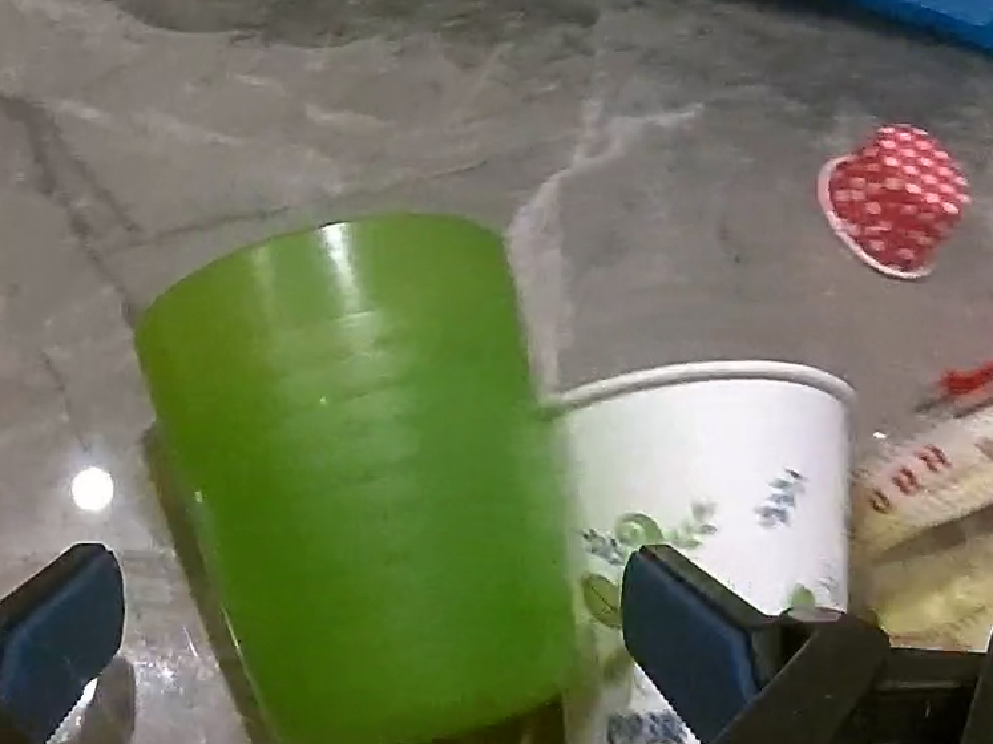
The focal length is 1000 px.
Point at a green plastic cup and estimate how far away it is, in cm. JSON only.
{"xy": [356, 444], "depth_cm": 15.1}
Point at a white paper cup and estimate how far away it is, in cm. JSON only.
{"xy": [718, 461], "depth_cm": 16.0}
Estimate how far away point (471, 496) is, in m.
0.152
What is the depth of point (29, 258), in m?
0.222
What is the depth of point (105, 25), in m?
0.265
